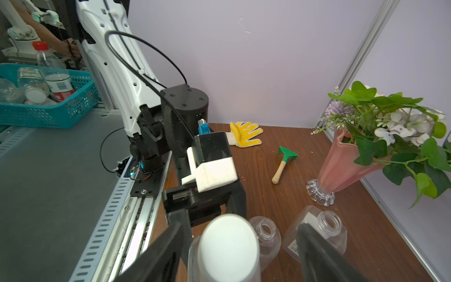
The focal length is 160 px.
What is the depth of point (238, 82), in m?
0.667
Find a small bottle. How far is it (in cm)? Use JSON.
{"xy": [268, 234], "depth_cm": 27.2}
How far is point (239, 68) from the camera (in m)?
0.635
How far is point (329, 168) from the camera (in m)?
0.447
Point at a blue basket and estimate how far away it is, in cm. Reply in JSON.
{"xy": [60, 115], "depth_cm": 55.3}
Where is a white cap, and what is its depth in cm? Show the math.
Position in the image: (229, 249)
Edges: (198, 248), (259, 247)
Size in pixels = √((259 - 198)² + (248 - 247)²) = 61 px
Physical size ≈ 3.6 cm
Depth = focal length · physical size / size in pixels = 160 · 3.6 / 61 = 9.4 cm
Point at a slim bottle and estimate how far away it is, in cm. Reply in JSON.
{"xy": [55, 75], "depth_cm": 57.5}
